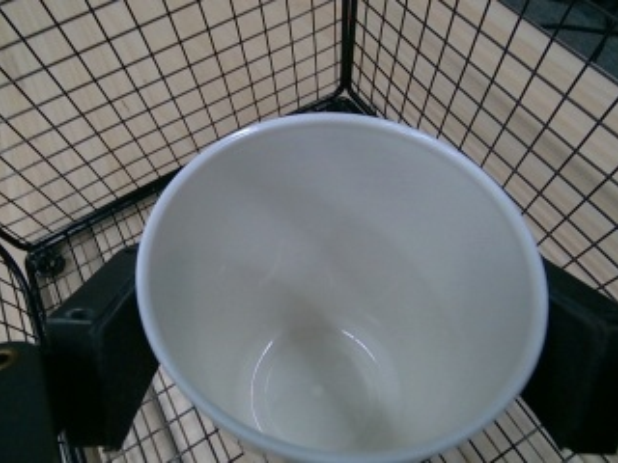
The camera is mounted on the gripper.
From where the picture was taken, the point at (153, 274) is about 3 in away.
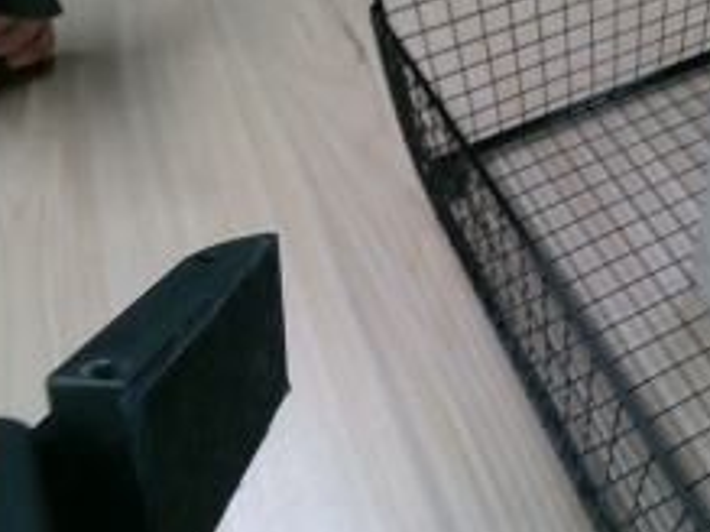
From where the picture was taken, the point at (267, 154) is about 15 in away.
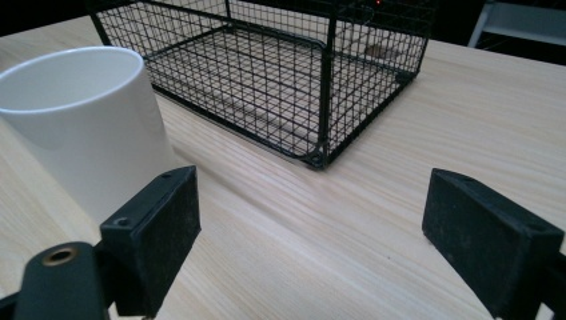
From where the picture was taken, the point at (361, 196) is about 8 in away.
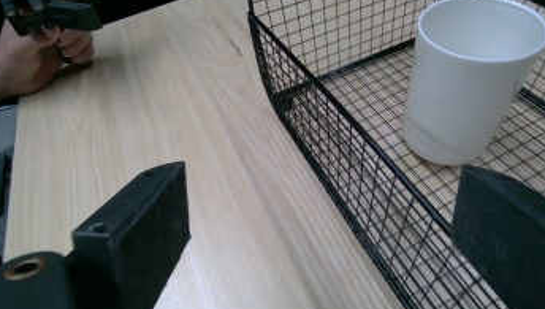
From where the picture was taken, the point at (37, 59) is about 15 in away.
